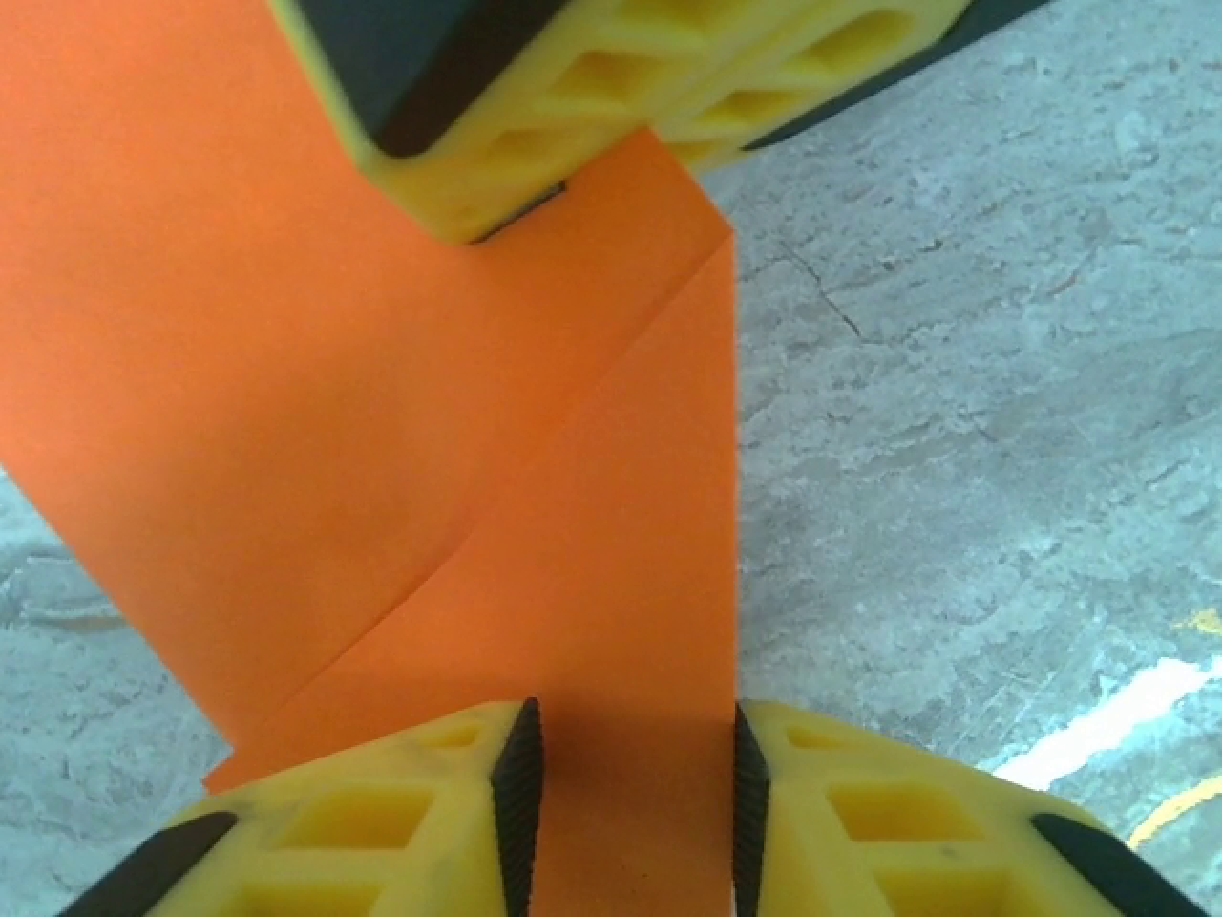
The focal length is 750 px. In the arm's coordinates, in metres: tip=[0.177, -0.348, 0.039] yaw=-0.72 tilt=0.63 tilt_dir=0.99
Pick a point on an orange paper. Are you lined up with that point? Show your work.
Orange paper: pixel (388, 476)
Where the gripper would land if lowered straight down: (630, 741)
Gap right in the image ≈ -0.030 m
Gap up in the image ≈ 0.033 m
Image right, in the arm's axes = (cos(yaw), sin(yaw)) = (cos(-0.72), sin(-0.72)) = (0.752, -0.659)
Image up, in the arm's axes = (-sin(yaw), cos(yaw)) = (0.659, 0.752)
Move = gap right × image right + gap up × image up = -0.030 × (0.752, -0.659) + 0.033 × (0.659, 0.752) = (-0.001, 0.045) m
Target = tip + move = (0.177, -0.348) + (-0.001, 0.045) = (0.176, -0.303) m
Length of the move = √((-0.001)² + 0.045²) = 0.045 m
Lined up (within 0.02 m)? 0.045 ≥ 0.02, so no
